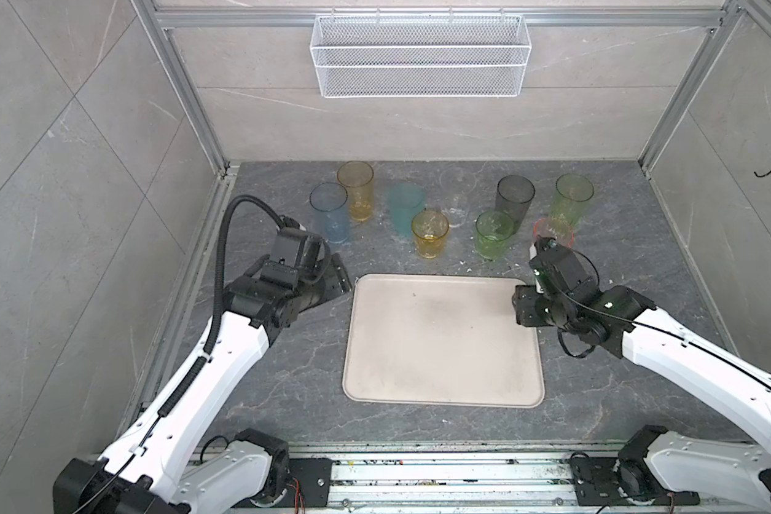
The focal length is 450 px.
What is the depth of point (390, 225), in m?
1.095
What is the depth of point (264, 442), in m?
0.656
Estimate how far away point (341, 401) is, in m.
0.836
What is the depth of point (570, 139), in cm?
122.0
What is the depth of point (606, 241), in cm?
107.0
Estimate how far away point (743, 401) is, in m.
0.452
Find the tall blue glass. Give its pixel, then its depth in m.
(332, 206), 0.955 m
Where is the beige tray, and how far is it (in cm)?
(418, 340), 93.7 cm
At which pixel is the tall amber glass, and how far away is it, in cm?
(359, 185), 102.6 cm
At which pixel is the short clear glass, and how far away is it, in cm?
(456, 207), 110.1 cm
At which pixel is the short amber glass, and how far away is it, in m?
(429, 227), 1.054 m
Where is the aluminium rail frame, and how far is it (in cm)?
(371, 483), 75.9 cm
